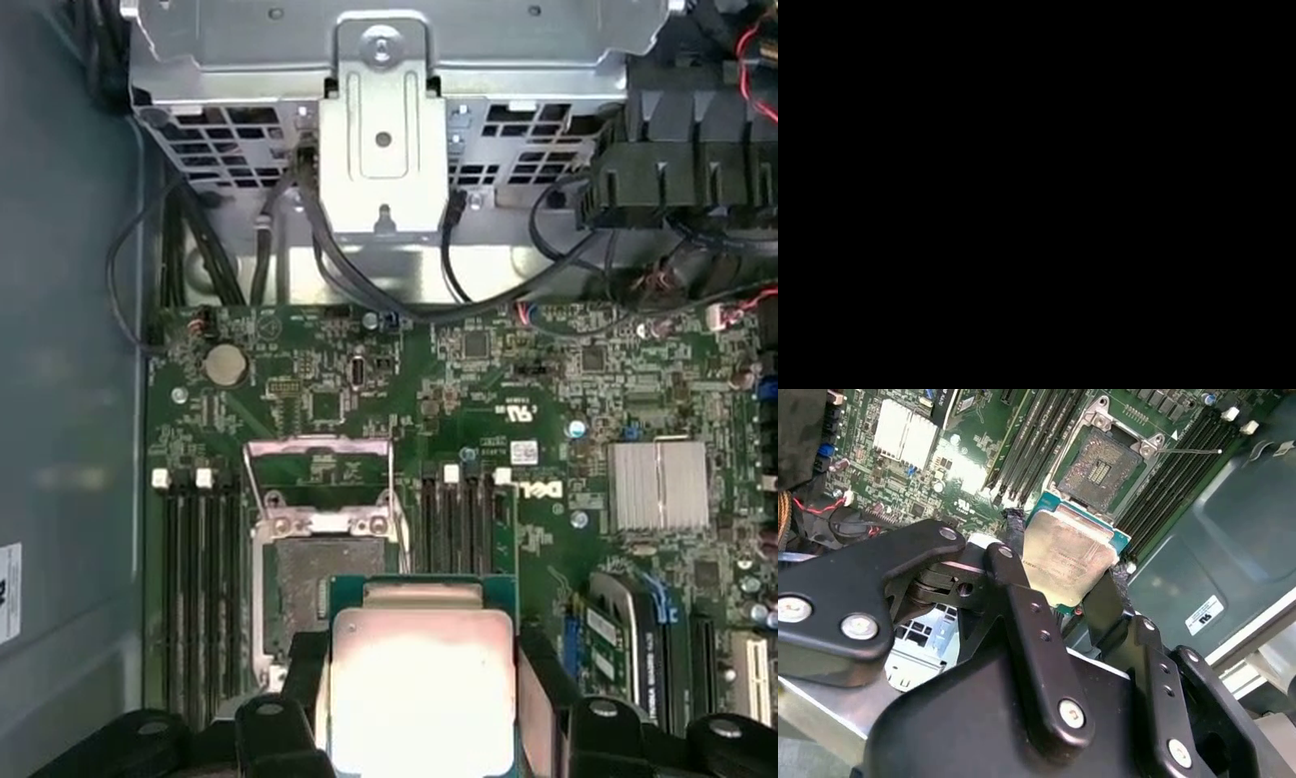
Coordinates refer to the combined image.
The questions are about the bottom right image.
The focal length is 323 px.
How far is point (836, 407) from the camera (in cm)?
25.8
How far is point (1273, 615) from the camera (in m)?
0.18
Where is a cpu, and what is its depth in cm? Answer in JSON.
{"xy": [1071, 560], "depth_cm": 14.5}
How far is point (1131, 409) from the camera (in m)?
0.25
